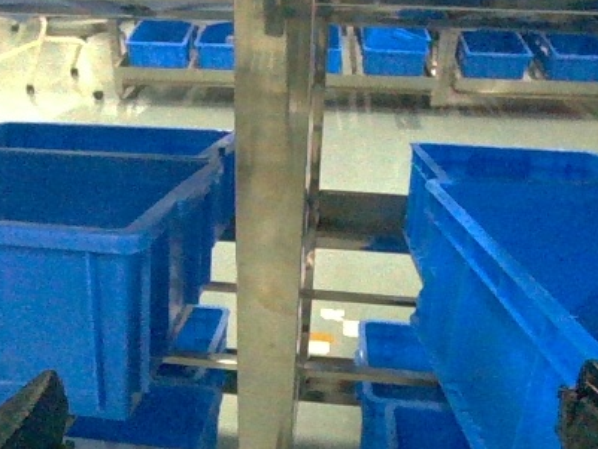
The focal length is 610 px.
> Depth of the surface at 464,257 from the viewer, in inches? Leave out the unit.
20.5
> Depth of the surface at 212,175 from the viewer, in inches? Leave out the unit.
28.0
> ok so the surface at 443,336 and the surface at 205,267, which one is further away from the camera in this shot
surface at 205,267
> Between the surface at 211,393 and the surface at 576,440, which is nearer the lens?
surface at 576,440
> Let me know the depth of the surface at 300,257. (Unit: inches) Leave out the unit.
13.6
